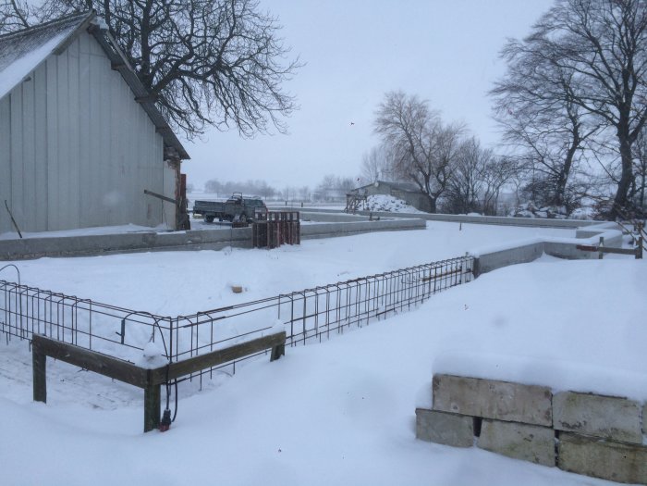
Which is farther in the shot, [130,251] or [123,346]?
[130,251]

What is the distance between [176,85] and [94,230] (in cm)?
991

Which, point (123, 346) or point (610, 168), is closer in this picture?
point (123, 346)

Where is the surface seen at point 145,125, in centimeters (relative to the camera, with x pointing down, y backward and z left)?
(-361, -1573, 548)

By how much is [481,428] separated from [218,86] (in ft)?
62.6

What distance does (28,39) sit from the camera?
1446 cm

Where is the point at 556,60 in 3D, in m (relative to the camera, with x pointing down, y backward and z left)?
(-10.27, -28.84, -13.16)

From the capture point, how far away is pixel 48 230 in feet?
41.8

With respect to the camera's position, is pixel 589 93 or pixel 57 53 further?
pixel 589 93

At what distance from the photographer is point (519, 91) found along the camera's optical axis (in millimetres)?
30281

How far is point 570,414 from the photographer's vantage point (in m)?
3.21

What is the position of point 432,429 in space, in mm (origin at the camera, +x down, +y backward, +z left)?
(1319, -3611, -767)

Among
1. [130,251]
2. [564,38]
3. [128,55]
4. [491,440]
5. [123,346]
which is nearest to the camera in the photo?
[491,440]

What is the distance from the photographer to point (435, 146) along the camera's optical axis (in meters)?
45.2

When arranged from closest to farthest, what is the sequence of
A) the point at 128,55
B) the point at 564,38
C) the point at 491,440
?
the point at 491,440 → the point at 128,55 → the point at 564,38

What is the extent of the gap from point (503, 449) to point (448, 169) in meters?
43.7

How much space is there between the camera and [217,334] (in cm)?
764

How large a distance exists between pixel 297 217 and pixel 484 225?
55.5 feet

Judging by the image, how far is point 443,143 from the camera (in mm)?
45188

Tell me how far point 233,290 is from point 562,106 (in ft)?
88.7

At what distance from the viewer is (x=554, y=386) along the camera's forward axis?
3.25 meters

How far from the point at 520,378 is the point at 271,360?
2613 mm

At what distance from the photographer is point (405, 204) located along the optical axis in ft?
139
